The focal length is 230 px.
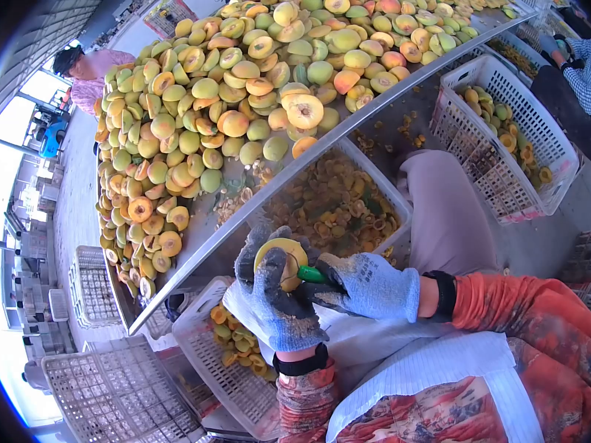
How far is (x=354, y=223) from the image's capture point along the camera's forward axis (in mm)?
599

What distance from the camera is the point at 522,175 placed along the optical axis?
368mm

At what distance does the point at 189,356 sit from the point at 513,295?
937 millimetres

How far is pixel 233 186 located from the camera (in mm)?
509

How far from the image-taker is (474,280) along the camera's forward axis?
0.19m

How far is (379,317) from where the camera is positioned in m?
0.22

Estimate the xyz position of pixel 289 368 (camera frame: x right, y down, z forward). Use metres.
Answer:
(-0.010, 0.174, 0.230)

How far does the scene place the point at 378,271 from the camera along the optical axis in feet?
0.76

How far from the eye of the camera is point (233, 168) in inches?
20.58

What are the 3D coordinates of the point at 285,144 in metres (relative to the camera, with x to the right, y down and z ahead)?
(-0.023, -0.168, 0.474)

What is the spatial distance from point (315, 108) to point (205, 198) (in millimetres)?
341

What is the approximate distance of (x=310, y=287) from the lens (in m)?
0.25

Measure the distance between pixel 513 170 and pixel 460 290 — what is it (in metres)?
0.53

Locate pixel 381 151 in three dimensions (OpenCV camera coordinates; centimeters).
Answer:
(33.3, -27.9, 81.4)

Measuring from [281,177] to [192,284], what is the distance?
0.49 meters

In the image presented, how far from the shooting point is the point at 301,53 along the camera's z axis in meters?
0.43
